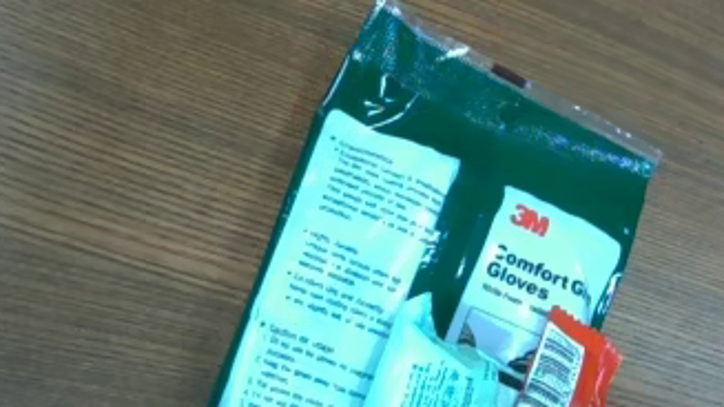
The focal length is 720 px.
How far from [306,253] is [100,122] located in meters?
0.081

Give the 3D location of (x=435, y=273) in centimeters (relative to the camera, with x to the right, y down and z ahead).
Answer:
(2.6, 2.4, 25.6)

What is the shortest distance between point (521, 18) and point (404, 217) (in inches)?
4.09

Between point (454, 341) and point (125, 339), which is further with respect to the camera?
point (454, 341)

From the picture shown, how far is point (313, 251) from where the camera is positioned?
0.800ft

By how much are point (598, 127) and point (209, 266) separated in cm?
16.6

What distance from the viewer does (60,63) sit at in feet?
0.766

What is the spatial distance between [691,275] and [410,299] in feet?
0.456

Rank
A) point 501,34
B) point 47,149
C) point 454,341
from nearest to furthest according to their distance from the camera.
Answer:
1. point 47,149
2. point 454,341
3. point 501,34

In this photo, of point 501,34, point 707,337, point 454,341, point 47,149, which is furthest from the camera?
point 707,337

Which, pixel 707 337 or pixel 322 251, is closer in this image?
pixel 322 251

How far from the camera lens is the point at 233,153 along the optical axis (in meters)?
0.250

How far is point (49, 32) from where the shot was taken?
0.233 m

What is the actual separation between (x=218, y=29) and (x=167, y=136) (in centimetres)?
4.2

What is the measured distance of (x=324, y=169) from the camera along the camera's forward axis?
0.816 ft

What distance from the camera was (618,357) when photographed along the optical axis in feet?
0.928

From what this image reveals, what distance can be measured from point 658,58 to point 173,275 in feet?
0.743

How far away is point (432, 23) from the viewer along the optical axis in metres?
0.280

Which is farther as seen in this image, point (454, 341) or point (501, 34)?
point (501, 34)

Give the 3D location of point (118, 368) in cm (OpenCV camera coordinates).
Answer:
(-7.8, 5.3, 23.3)

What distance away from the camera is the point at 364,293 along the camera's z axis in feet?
0.811

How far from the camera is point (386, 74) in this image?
0.259m

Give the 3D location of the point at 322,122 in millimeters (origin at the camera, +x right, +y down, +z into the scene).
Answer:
(-14, -29, 252)
